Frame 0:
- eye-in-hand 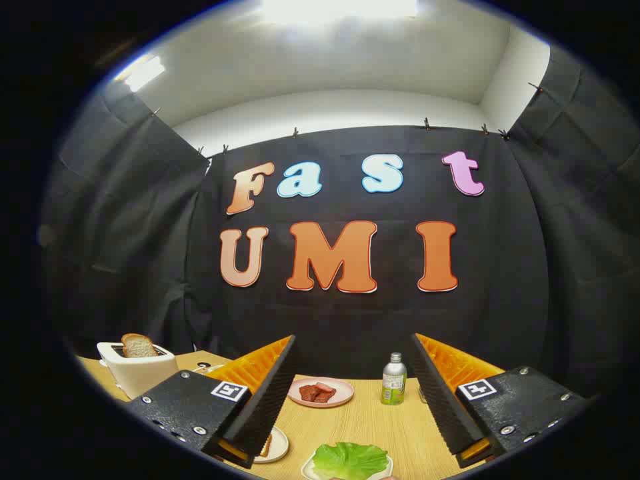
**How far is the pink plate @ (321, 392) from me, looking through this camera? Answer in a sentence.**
From where the picture was taken, the pink plate @ (321, 392) is about 0.499 m away.

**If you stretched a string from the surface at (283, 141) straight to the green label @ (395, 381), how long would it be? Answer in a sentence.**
The distance from the surface at (283, 141) to the green label @ (395, 381) is 1.524 m.

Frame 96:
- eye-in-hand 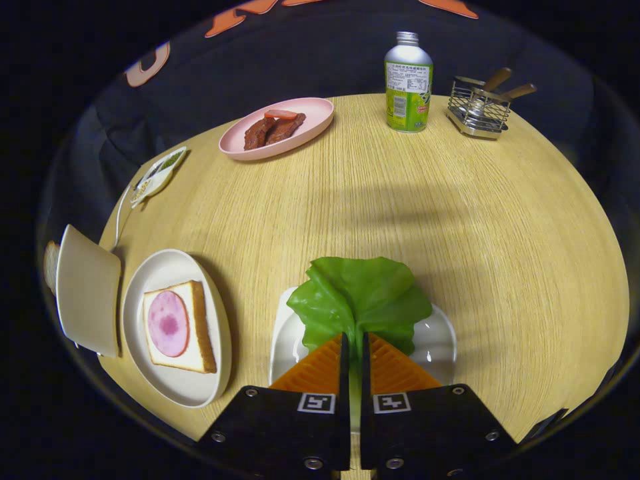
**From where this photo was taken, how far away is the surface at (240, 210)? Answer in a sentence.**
The image puts the surface at (240, 210) at a depth of 0.269 m.

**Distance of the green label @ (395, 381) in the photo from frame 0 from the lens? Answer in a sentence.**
The green label @ (395, 381) in the photo from frame 0 is at a depth of 0.410 m.

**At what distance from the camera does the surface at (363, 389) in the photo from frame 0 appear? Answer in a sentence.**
Seen from the camera, the surface at (363, 389) in the photo from frame 0 lies at a depth of 0.538 m.

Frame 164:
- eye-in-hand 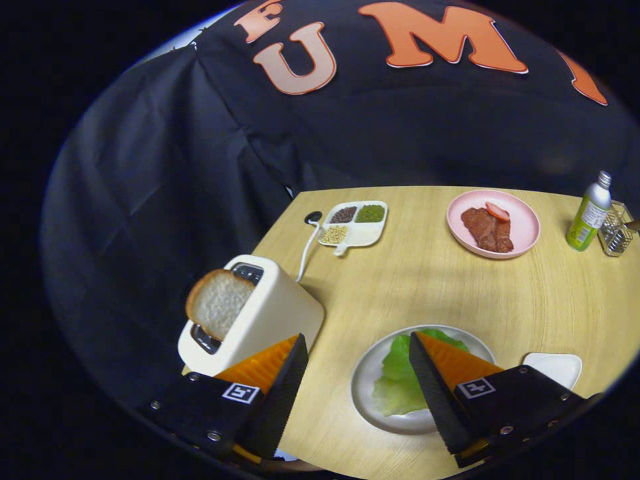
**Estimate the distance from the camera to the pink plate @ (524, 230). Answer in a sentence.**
The distance from the camera to the pink plate @ (524, 230) is 0.302 m.

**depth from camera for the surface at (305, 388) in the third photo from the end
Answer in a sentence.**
Looking through the camera, the surface at (305, 388) in the third photo from the end is about 0.523 m away.

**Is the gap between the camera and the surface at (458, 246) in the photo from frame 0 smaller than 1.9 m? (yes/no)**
yes

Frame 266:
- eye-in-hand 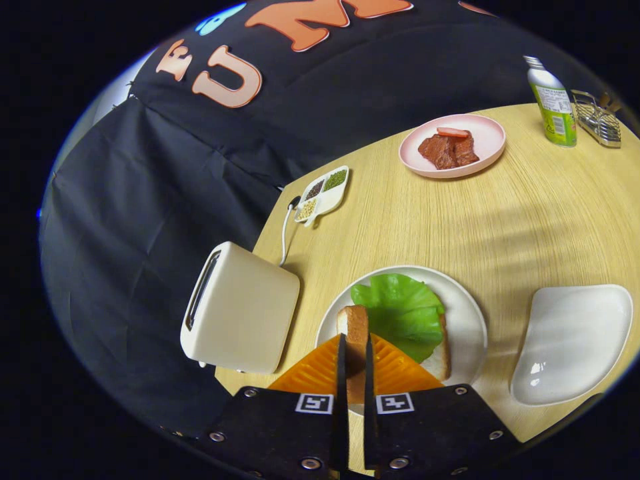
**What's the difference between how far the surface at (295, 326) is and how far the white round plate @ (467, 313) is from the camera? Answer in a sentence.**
How much farther the surface at (295, 326) is than the white round plate @ (467, 313) from the camera: 0.194 m.

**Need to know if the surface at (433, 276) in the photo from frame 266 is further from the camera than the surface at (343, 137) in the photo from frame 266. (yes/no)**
no

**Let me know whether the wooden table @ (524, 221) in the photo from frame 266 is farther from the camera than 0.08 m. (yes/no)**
yes

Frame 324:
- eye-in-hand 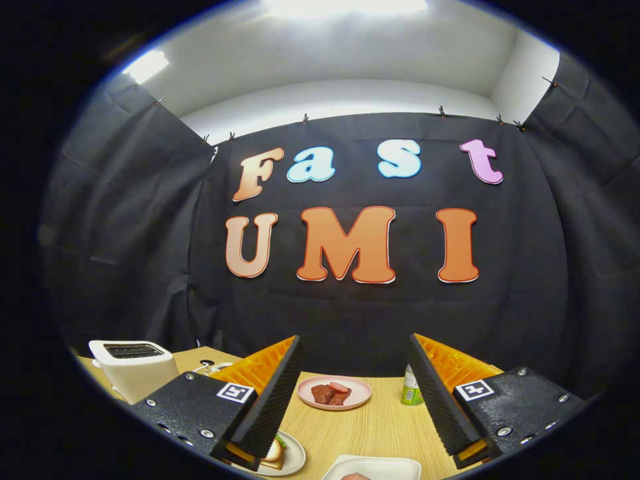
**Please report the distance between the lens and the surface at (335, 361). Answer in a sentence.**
From where the picture was taken, the surface at (335, 361) is about 0.720 m away.

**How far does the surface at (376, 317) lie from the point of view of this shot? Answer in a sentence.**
The surface at (376, 317) has a depth from the camera of 0.720 m.

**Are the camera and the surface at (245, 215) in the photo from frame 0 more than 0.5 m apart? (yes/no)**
yes

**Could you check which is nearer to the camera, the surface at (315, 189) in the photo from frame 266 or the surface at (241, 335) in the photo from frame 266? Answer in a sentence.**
Between the surface at (315, 189) in the photo from frame 266 and the surface at (241, 335) in the photo from frame 266, the one more in the foreground is the surface at (241, 335) in the photo from frame 266.

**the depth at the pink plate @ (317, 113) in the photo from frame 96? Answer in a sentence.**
The pink plate @ (317, 113) in the photo from frame 96 has a depth from the camera of 0.340 m.

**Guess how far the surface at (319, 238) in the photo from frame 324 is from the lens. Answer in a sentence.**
The surface at (319, 238) in the photo from frame 324 appears at a camera distance of 0.871 m.

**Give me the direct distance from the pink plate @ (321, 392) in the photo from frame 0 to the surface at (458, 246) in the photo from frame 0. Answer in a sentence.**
The pink plate @ (321, 392) in the photo from frame 0 and the surface at (458, 246) in the photo from frame 0 sit about 0.807 m from each other.

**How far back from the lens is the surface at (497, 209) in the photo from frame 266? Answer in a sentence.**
The surface at (497, 209) in the photo from frame 266 lies at roughly 0.208 m from the camera.

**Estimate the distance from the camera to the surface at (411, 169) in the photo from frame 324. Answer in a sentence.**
The depth of the surface at (411, 169) in the photo from frame 324 is 0.856 m.

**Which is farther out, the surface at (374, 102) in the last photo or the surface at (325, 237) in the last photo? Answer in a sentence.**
Of the surface at (374, 102) in the last photo and the surface at (325, 237) in the last photo, the camera is farther from the surface at (374, 102) in the last photo.

